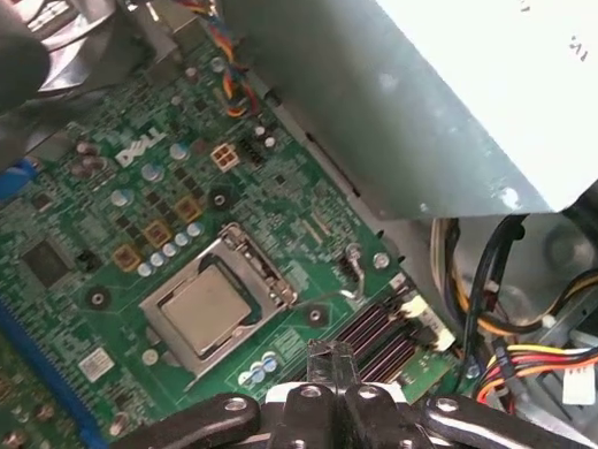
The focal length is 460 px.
Prompt: Tell me how wide the chip at (45,261) is. Measure in centimeters.
Response: The real-world width of the chip at (45,261) is close to 2.0 centimeters.

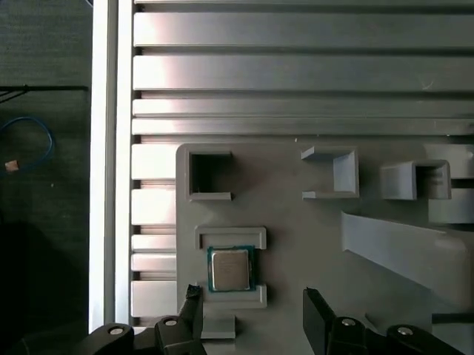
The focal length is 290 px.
Prompt: Tell me how wide the shallow holder at (435,177) is. Measure in centimeters.
Response: The real-world width of the shallow holder at (435,177) is close to 2.8 centimeters.

